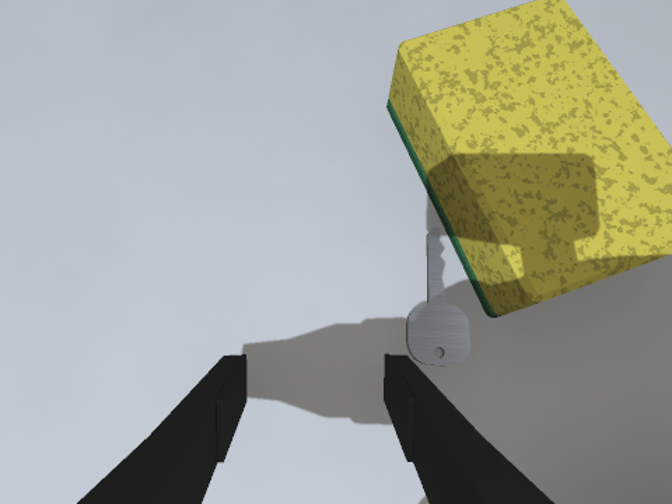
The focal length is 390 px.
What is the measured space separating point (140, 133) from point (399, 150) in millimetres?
117

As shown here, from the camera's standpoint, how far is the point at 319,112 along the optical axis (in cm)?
17.8

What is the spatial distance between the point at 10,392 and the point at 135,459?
11.0 cm

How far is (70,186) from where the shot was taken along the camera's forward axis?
16.6 centimetres

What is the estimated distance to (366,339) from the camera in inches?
5.84

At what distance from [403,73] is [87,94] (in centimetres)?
14.8

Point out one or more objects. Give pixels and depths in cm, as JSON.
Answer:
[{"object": "sponge", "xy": [539, 157], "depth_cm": 13.0}, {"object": "key", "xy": [437, 317], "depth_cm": 14.7}]

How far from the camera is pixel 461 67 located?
141mm

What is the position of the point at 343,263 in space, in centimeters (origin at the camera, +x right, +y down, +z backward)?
(0.3, 0.5, -15.7)

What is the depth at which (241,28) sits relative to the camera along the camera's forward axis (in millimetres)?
193

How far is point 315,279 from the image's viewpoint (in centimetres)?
15.5

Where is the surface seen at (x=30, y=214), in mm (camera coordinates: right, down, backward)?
(-132, -16, -162)

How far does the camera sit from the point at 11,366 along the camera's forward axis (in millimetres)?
144

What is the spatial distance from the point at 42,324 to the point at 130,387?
4.5cm

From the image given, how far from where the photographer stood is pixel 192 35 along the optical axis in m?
0.191
